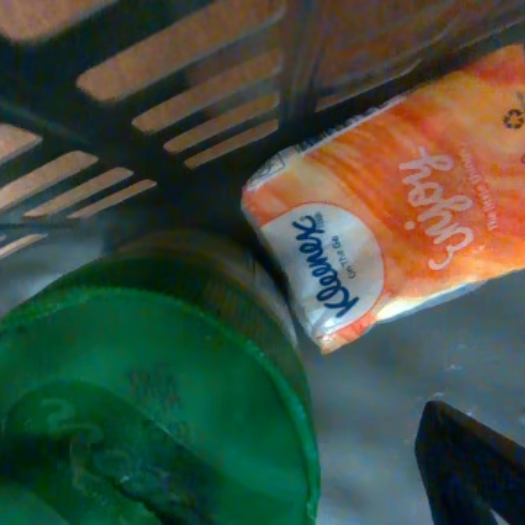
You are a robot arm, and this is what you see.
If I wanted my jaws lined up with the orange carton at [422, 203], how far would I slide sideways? right: 5.6 centimeters
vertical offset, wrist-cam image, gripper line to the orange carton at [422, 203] up: 3.4 centimeters
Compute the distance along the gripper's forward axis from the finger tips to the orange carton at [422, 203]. 4.0 centimeters
